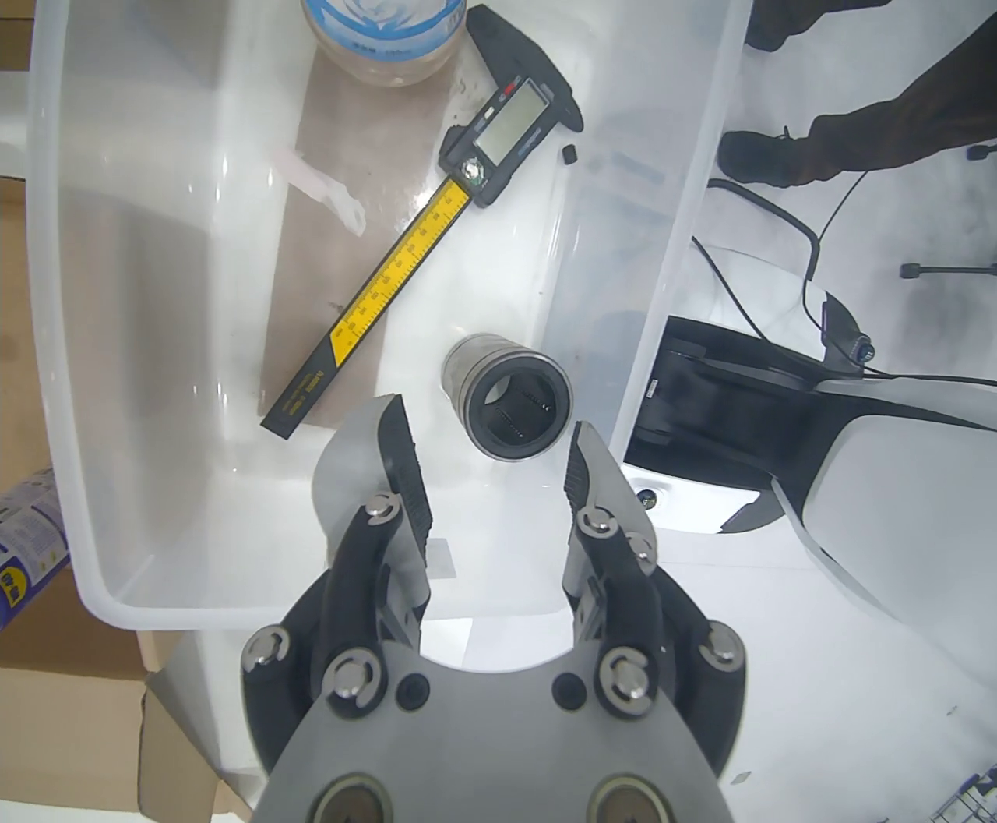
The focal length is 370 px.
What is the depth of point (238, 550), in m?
0.164
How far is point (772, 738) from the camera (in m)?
2.107
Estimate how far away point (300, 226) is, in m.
0.178
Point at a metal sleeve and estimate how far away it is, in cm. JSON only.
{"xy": [507, 398], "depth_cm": 17.5}
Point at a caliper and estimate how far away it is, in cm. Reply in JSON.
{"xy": [405, 256], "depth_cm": 18.7}
